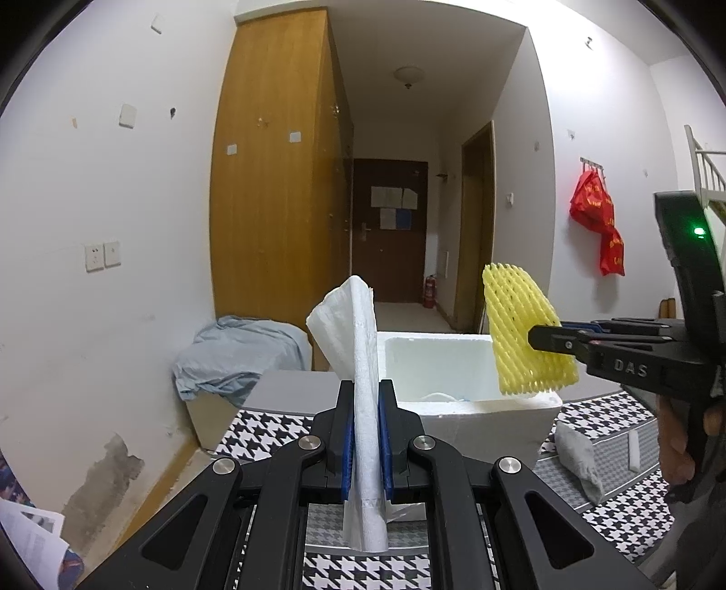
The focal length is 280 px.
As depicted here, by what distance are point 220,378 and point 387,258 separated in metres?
3.16

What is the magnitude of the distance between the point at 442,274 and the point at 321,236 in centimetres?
225.7

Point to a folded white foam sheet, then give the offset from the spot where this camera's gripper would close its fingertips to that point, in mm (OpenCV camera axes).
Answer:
[358, 363], offset (-3, -16, -23)

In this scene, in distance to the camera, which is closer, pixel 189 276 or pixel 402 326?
pixel 189 276

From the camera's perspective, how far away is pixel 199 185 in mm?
1141

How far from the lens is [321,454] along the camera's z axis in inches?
2.98

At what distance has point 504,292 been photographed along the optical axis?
0.21 meters

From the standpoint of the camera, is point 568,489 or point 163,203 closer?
point 568,489

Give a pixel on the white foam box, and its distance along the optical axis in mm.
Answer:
(494, 408), 196 mm

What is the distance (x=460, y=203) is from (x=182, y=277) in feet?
8.60

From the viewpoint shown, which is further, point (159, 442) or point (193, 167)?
point (193, 167)

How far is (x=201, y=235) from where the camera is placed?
1241mm

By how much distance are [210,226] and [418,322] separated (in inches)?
97.14

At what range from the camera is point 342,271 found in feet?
9.57

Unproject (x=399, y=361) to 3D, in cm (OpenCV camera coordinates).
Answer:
(4.3, 5.8, 35.5)

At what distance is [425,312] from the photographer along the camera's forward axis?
11.859ft

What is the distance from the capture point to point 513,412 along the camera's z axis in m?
0.19

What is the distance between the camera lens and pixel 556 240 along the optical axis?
3.885ft

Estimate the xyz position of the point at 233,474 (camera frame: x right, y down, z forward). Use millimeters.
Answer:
(-36, 44, 62)
